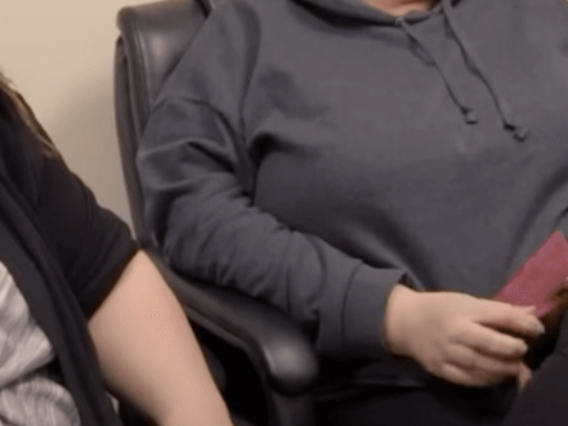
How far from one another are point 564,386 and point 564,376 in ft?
0.05

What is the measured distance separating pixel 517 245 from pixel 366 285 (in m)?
0.24

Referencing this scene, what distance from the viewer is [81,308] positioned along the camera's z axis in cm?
149

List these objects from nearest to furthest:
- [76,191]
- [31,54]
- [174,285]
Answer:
1. [76,191]
2. [174,285]
3. [31,54]

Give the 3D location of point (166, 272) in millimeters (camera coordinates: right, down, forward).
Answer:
(-150, 76, 1844)

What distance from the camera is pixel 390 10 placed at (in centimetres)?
204

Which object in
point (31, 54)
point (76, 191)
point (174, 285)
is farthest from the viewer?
point (31, 54)

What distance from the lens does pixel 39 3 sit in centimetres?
213

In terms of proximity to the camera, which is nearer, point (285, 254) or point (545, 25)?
point (285, 254)

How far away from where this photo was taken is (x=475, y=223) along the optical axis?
1.82m

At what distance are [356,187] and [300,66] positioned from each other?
19cm

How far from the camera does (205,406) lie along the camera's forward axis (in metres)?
1.42

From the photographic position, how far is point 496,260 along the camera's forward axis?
181 cm

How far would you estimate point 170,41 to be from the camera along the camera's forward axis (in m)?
1.99

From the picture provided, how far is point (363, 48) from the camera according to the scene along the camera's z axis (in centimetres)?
195

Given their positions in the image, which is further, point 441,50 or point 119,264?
point 441,50

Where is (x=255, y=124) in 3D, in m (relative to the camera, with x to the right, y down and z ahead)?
(-0.04, -0.12, 1.88)

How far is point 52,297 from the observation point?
1.37m

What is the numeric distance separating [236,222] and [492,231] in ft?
1.05

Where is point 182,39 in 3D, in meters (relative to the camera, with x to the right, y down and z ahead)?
(-0.14, -0.24, 2.00)

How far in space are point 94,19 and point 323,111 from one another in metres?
0.49

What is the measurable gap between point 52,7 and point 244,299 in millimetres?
661
